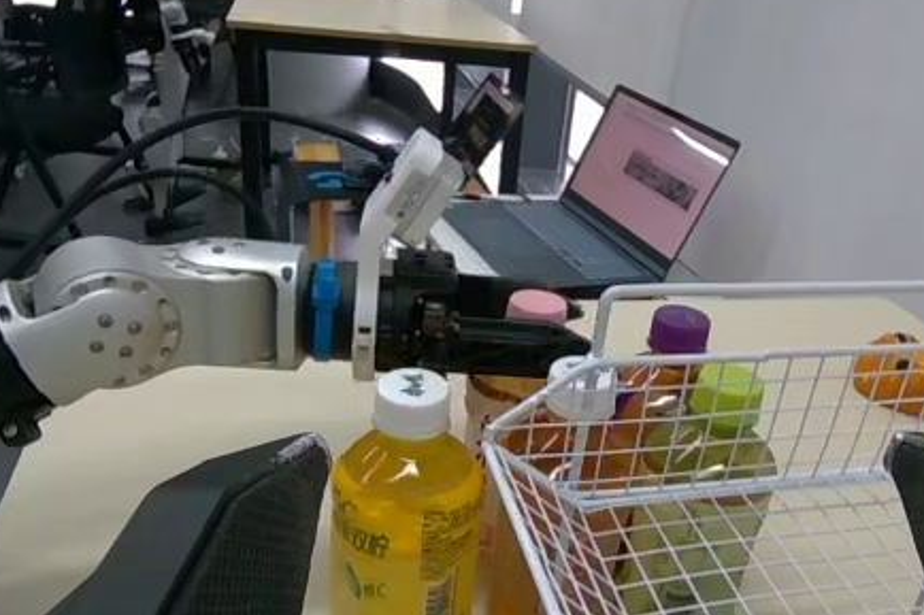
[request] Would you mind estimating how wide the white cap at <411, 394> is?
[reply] 2.7 cm.
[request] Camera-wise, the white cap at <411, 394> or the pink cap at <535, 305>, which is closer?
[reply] The white cap.
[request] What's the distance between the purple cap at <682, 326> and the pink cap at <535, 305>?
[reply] 7.1 cm.
